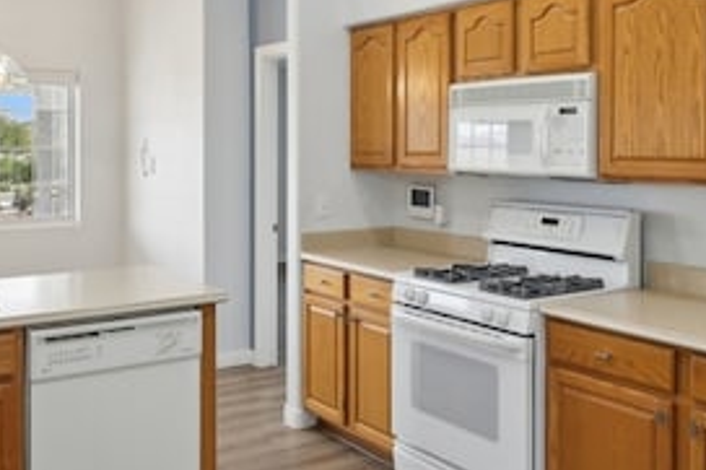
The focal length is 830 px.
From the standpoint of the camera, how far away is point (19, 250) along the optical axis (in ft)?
20.7

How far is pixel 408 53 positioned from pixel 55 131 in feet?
12.0

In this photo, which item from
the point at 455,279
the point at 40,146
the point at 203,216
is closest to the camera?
the point at 455,279

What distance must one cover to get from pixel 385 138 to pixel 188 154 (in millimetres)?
1842

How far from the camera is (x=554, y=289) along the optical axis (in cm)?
320

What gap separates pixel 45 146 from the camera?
647cm

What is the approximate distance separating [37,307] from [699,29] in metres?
2.33

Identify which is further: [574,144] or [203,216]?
[203,216]

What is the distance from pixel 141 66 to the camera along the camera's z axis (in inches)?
245

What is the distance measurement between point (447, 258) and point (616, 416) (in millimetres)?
1598

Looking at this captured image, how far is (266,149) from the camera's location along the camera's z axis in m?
5.32

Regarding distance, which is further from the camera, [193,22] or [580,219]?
[193,22]

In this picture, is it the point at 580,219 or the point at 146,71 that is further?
the point at 146,71

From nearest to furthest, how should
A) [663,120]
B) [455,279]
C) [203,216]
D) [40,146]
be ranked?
[663,120], [455,279], [203,216], [40,146]

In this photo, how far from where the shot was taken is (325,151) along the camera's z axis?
434cm

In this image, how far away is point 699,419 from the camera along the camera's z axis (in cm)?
251

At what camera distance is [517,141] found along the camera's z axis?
337 cm

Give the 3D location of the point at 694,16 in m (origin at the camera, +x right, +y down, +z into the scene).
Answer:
(1.11, -0.72, 2.72)

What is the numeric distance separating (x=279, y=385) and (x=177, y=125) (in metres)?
1.88

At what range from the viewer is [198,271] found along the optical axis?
211 inches

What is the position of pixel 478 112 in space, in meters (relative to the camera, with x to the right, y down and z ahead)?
(0.53, -0.53, 3.53)

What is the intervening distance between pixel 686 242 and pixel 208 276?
3047 mm

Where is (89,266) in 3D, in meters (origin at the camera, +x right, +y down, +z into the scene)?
(-2.10, 0.23, 6.61)
